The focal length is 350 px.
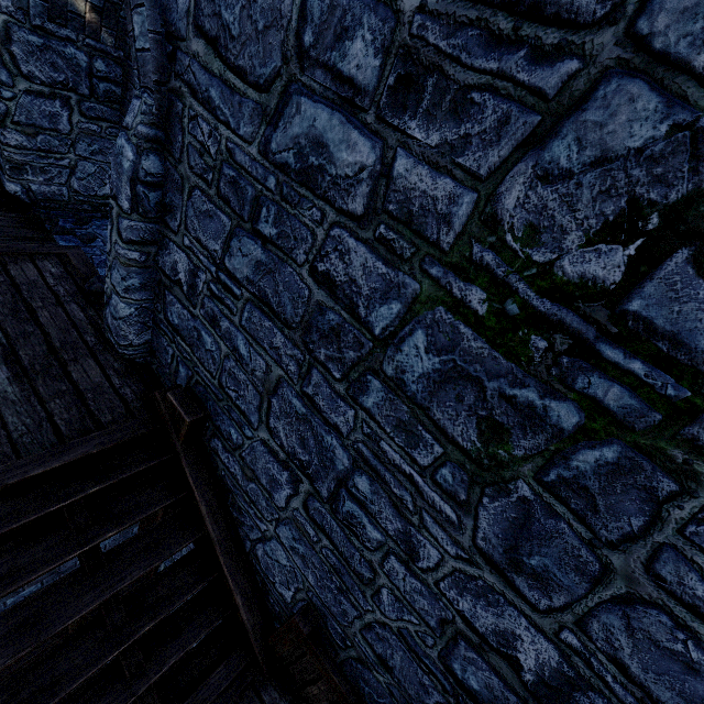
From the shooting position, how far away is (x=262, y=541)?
3271 millimetres

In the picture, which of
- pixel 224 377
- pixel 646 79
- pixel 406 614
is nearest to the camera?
pixel 646 79

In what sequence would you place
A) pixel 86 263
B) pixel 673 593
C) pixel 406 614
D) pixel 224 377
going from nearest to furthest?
pixel 673 593 → pixel 406 614 → pixel 224 377 → pixel 86 263

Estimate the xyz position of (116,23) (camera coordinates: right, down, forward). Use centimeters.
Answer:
(-291, -406, 435)

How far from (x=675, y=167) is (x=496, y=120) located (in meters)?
0.62

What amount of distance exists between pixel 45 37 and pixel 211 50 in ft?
12.0

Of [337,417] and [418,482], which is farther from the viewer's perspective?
[337,417]

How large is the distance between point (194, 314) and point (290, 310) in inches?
48.6

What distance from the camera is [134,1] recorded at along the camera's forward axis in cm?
242

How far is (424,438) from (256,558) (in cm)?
251

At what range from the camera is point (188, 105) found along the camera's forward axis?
2477mm

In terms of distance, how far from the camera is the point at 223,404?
3.12 meters

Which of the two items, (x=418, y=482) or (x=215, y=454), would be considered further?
(x=215, y=454)

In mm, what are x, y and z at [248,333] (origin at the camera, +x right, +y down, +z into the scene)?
(-788, -138, 2670)

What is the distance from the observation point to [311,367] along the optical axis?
2330 millimetres

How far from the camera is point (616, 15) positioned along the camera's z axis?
1112mm

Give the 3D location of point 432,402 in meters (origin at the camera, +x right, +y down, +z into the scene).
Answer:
(0.42, 0.26, 1.83)

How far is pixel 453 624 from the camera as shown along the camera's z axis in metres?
2.09

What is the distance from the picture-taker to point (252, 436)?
2.96 meters

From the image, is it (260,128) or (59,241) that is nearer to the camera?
(260,128)

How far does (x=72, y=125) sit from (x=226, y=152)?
4.14m

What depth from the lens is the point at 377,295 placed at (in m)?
1.89

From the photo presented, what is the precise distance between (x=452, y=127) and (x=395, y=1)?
1.96 ft
